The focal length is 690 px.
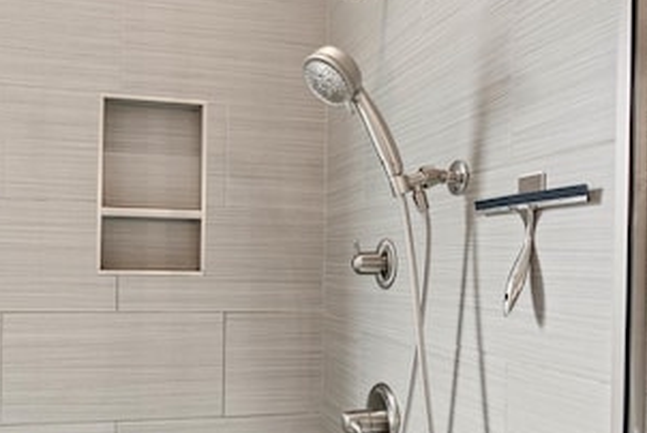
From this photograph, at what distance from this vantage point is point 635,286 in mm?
729

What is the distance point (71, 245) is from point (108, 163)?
8.1 inches

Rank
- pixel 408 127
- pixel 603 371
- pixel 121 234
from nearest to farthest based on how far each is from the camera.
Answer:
1. pixel 603 371
2. pixel 408 127
3. pixel 121 234

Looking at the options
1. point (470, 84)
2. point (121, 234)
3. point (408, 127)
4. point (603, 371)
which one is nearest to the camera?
point (603, 371)

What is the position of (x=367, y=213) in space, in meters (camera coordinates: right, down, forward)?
(0.09, 0.00, 1.44)

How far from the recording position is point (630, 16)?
2.46 feet

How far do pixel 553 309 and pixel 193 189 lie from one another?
0.98m

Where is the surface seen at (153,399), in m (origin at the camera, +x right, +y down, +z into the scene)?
(-0.39, 0.42, 1.52)

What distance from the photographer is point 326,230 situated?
1674mm

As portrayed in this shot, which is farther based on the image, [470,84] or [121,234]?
[121,234]

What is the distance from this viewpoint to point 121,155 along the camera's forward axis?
1.56m

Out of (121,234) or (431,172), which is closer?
(431,172)

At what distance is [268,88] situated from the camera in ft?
5.44

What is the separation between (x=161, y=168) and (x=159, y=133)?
0.26ft

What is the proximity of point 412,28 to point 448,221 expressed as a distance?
1.27ft

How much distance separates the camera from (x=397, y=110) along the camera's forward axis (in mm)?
1356

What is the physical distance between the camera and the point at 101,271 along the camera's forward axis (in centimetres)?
151

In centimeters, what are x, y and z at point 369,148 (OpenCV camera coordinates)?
(9, -14, 145)

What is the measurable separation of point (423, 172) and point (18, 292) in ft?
3.01

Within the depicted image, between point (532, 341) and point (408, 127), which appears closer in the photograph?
point (532, 341)

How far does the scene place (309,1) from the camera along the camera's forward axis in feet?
5.61

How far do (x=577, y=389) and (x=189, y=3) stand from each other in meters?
1.21

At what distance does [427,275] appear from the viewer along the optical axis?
1194 mm
